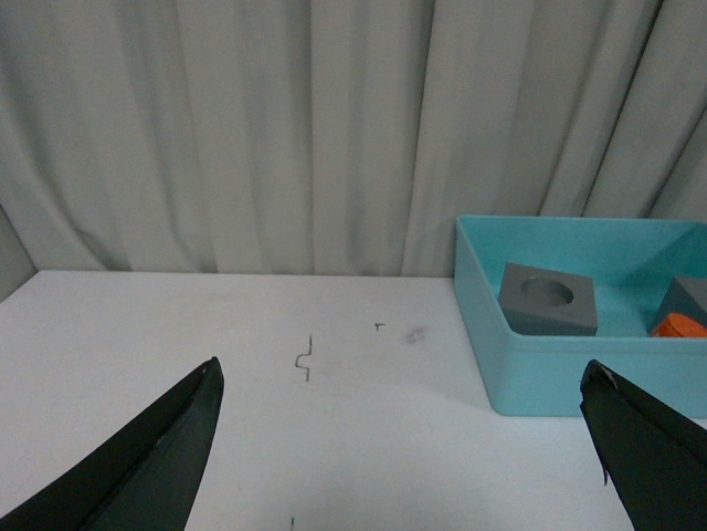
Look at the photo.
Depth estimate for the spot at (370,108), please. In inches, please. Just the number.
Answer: 18.6
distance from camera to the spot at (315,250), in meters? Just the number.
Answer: 0.588
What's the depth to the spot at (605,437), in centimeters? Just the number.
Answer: 9.2
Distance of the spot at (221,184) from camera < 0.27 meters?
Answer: No
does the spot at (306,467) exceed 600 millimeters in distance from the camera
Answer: No
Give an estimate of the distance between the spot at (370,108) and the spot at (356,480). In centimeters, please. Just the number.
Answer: 36.3
